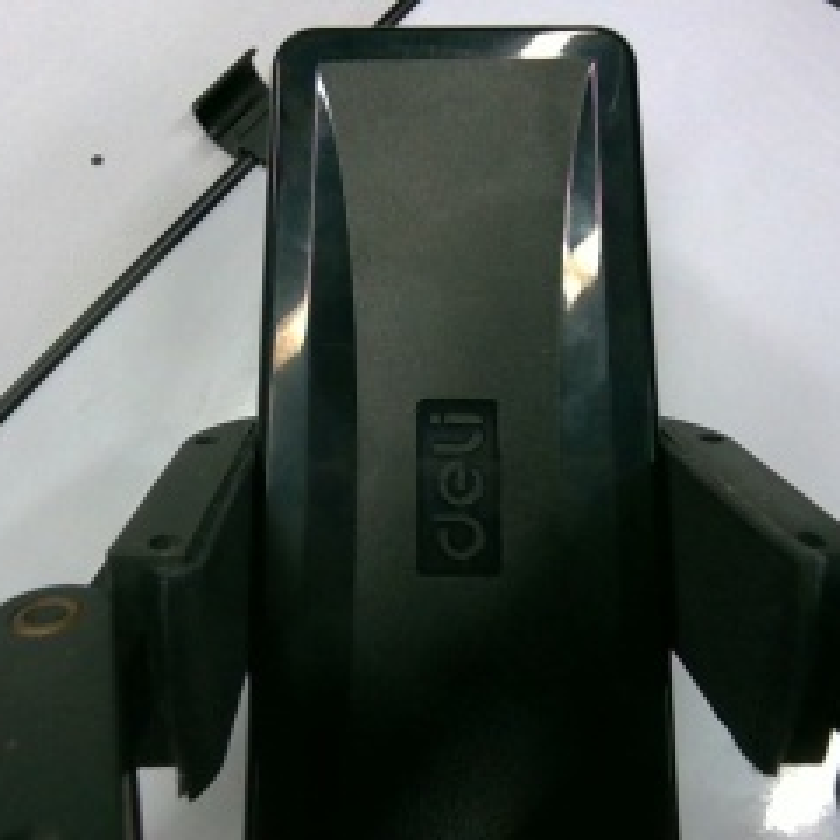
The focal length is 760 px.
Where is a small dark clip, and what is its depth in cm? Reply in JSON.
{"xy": [232, 96], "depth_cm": 14.9}
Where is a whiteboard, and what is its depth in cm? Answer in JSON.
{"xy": [50, 474], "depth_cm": 13.1}
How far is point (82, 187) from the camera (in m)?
0.149
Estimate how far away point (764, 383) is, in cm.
13.7
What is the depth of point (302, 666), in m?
0.080
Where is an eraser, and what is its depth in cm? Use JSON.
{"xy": [453, 435], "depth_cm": 8.4}
